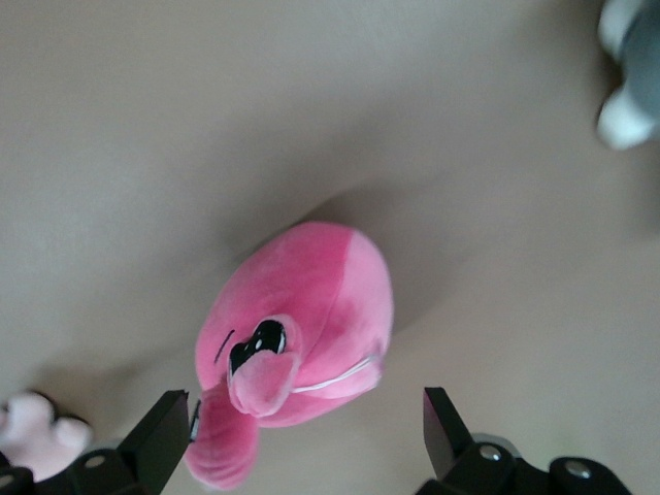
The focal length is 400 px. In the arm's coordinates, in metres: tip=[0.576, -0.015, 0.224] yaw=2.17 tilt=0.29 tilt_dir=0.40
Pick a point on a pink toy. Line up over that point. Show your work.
Pink toy: pixel (300, 321)
Going straight down, the gripper lands at: (325, 265)
Gap right in the picture ~ -0.012 m
Gap up in the picture ~ -0.018 m
Picture right, in the arm's axes = (cos(yaw), sin(yaw)) = (cos(2.17), sin(2.17)) = (-0.564, 0.826)
Picture up, in the arm's axes = (-sin(yaw), cos(yaw)) = (-0.826, -0.564)
Move = gap right * picture right + gap up * picture up = -0.012 * (-0.564, 0.826) + (-0.018) * (-0.826, -0.564) = (0.022, 0.000) m
Target = tip + move = (0.576, -0.015) + (0.022, 0.000) = (0.598, -0.015) m
Length of the move = sqrt(0.022**2 + 0.000**2) = 0.022 m
Lined up to begin with (within 0.02 m)? 0.022 >= 0.02, so no
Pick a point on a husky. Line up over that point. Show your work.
Husky: pixel (631, 72)
Going straight down, the gripper lands at: (325, 265)
Gap right in the picture ~ 0.213 m
Gap up in the picture ~ 0.124 m
Picture right, in the arm's axes = (cos(yaw), sin(yaw)) = (cos(2.17), sin(2.17)) = (-0.564, 0.826)
Picture up, in the arm's axes = (-sin(yaw), cos(yaw)) = (-0.826, -0.564)
Move = gap right * picture right + gap up * picture up = 0.213 * (-0.564, 0.826) + 0.124 * (-0.826, -0.564) = (-0.223, 0.106) m
Target = tip + move = (0.576, -0.015) + (-0.223, 0.106) = (0.353, 0.091) m
Length of the move = sqrt((-0.223)**2 + 0.106**2) = 0.247 m
Lined up to begin with (within 0.02 m)? 0.247 >= 0.02, so no
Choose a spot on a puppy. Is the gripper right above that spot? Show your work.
Puppy: pixel (36, 434)
Going straight down, the gripper lands at: (325, 265)
Gap right in the picture ~ -0.327 m
Gap up in the picture ~ -0.236 m
Picture right, in the arm's axes = (cos(yaw), sin(yaw)) = (cos(2.17), sin(2.17)) = (-0.564, 0.826)
Picture up, in the arm's axes = (-sin(yaw), cos(yaw)) = (-0.826, -0.564)
Move = gap right * picture right + gap up * picture up = -0.327 * (-0.564, 0.826) + (-0.236) * (-0.826, -0.564) = (0.379, -0.137) m
Target = tip + move = (0.576, -0.015) + (0.379, -0.137) = (0.955, -0.152) m
Length of the move = sqrt(0.379**2 + (-0.137)**2) = 0.403 m
Lined up (within 0.02 m)? 0.403 >= 0.02, so no
